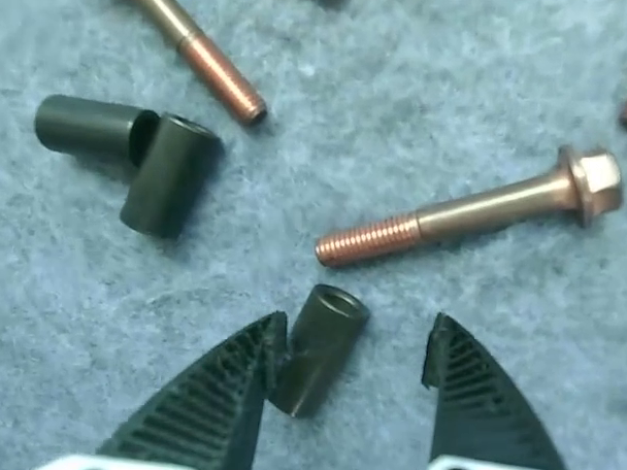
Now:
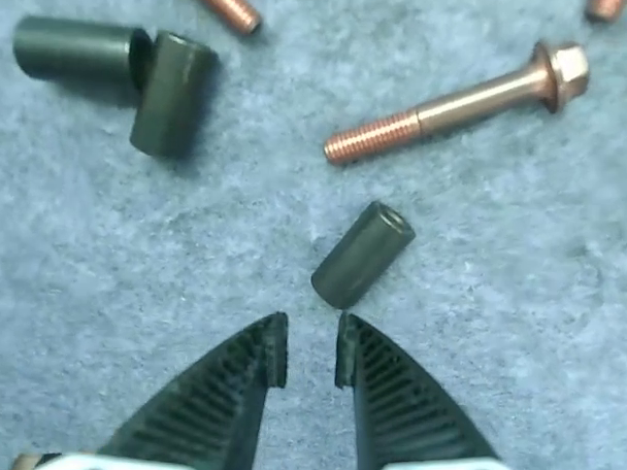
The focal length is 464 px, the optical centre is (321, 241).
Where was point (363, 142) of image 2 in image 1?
[357, 244]
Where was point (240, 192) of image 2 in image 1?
[227, 280]
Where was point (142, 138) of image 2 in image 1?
[131, 214]
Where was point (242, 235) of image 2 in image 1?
[222, 327]
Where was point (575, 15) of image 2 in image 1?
[609, 121]
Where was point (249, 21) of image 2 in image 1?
[252, 109]
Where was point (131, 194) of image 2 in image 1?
[120, 269]
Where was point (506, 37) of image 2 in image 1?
[527, 140]
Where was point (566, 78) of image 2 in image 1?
[592, 189]
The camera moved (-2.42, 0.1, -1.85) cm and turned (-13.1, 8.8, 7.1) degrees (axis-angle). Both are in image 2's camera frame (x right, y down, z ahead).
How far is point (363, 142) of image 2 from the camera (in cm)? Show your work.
Match in image 1: (357, 244)
Lens distortion: small
Corrected for the turn = (357, 244) rotated by (13.1, -8.8, -7.1) degrees = (279, 136)
Disparity in x = 279 - 363 = -84 px
Pixels from centre = 279 - 321 = -42 px
Depth = (focal length * move right - pixels from centre * move ahead) / disparity = (464 * (-2.42) - (-42) * (-1.85)) / (-84) = (-1122.88 - 77.7) / (-84) = -1200.58 / (-84) = 14.3 cm
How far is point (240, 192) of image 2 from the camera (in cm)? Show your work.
Match in image 1: (227, 280)
Lens distortion: small
Corrected for the turn = (227, 280) rotated by (13.1, -8.8, -7.1) degrees = (148, 189)
Disparity in x = 148 - 240 = -92 px
Pixels from centre = 148 - 321 = -173 px
Depth = (focal length * move right - pixels from centre * move ahead) / disparity = (464 * (-2.42) - (-173) * (-1.85)) / (-92) = (-1122.88 - 320.05) / (-92) = -1442.93 / (-92) = 15.7 cm
